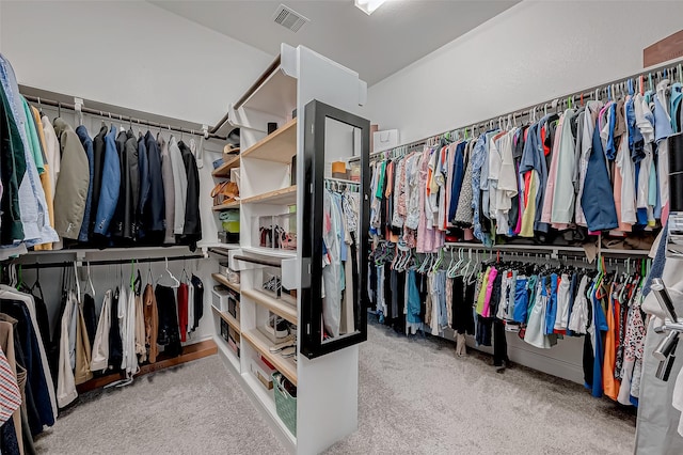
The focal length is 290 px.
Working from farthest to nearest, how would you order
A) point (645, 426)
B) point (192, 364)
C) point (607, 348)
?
point (192, 364) > point (607, 348) > point (645, 426)

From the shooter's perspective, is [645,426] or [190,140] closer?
[645,426]

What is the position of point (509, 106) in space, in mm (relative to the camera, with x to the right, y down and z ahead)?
(1507, -1086, 2580)

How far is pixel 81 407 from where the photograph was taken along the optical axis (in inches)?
74.0

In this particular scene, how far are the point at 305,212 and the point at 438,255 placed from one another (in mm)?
1864

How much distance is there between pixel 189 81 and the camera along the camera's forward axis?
2729mm

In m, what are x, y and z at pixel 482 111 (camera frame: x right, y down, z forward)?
(1.36, -1.11, 2.77)

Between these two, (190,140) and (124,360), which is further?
(190,140)

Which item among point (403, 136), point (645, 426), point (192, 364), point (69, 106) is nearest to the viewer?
point (645, 426)

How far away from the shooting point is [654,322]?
2.82 ft

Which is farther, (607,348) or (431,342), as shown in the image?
(431,342)

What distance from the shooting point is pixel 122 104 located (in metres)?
2.41

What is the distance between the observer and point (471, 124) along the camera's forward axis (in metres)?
2.42

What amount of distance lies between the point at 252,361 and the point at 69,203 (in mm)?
1570

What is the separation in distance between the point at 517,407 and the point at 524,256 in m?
1.17

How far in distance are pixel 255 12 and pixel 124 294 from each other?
2.60 meters

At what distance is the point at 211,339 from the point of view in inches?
112

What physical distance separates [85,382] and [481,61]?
13.8ft

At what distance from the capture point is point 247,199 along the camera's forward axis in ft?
6.71

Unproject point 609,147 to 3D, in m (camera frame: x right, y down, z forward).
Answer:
(1.51, -0.45, 1.62)

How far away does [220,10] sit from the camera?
2549 millimetres

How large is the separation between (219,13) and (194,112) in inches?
35.3

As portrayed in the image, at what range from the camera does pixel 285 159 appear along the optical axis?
2264mm
